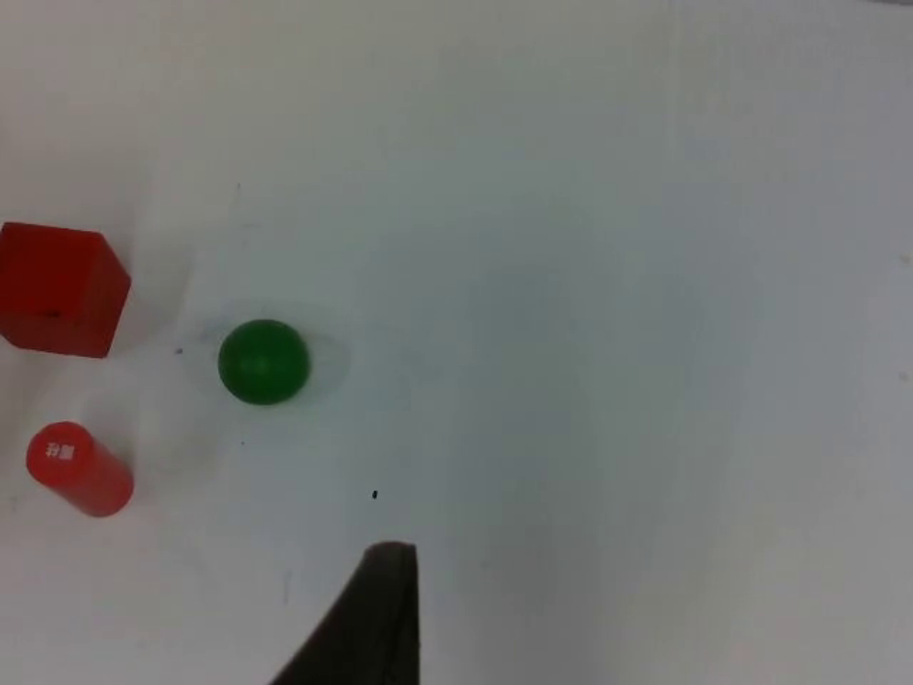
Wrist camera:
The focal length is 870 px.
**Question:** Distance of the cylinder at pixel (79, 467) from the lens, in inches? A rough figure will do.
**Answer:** around 15 in

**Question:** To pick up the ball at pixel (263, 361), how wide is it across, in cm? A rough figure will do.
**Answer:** around 4 cm

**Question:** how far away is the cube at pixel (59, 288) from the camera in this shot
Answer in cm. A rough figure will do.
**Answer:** around 41 cm

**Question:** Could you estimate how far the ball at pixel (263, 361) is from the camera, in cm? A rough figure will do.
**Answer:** around 42 cm

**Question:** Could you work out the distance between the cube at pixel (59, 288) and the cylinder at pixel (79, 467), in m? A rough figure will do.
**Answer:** around 0.10 m

